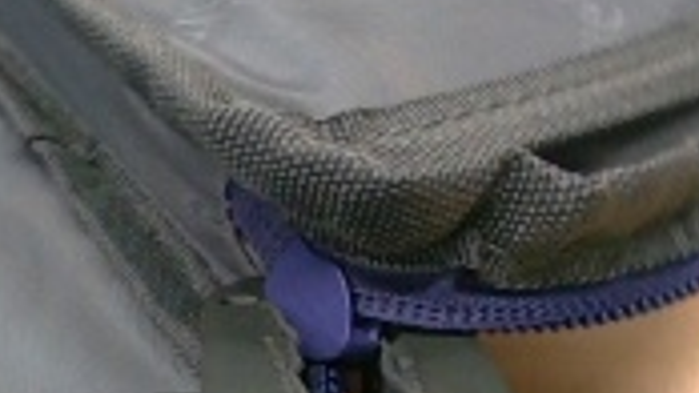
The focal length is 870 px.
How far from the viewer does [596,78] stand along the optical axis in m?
0.10

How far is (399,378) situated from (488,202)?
2.2 cm

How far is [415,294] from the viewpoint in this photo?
0.307ft

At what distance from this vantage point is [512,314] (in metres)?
0.10

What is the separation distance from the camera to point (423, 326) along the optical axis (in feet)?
0.30

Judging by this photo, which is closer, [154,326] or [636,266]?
[636,266]

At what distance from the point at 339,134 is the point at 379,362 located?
2.4cm

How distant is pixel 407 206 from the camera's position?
9.0 cm

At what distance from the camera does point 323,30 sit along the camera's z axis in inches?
4.55

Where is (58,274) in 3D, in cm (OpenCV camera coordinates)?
(-5.6, 1.5, 16.3)

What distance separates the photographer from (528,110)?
0.10m

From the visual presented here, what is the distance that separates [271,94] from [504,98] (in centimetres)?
2.6

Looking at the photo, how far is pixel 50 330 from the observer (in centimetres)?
15.7

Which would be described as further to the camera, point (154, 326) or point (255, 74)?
point (154, 326)

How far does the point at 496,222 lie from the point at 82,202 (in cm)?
10.2

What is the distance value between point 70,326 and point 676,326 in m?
0.10

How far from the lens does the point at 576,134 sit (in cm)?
9.7

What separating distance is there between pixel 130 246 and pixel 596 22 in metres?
0.09

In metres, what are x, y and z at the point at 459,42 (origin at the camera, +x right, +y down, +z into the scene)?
(0.013, -0.018, 0.111)

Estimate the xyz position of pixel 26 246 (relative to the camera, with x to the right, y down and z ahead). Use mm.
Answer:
(-65, 10, 168)
